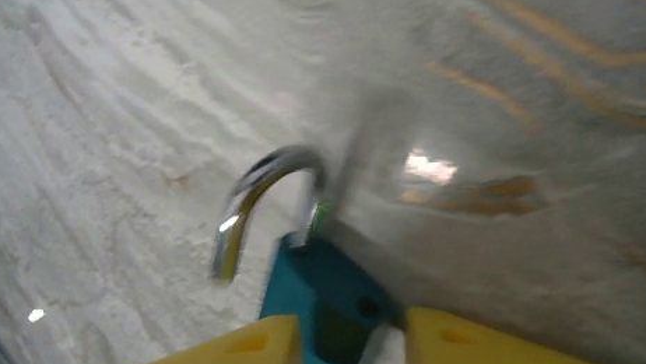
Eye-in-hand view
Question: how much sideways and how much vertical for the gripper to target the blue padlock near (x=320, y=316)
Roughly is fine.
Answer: Left: 6 millimetres and up: 4 millimetres

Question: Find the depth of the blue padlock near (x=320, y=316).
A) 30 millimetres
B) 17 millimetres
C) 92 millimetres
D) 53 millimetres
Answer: C)

